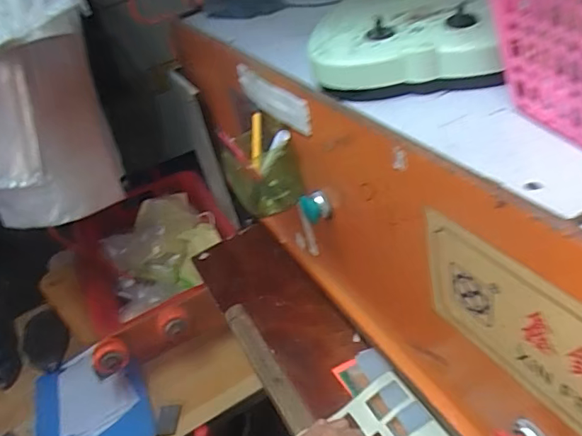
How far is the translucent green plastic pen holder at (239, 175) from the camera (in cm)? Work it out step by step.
Edges: (248, 130), (280, 212)
Physical size ≈ 11.7 cm
Size in pixels = √((280 - 248)² + (212 - 130)²) = 88 px
Focal length ≈ 500 px
Depth = focal length · physical size / size in pixels = 500 · 11.7 / 88 = 66.5 cm
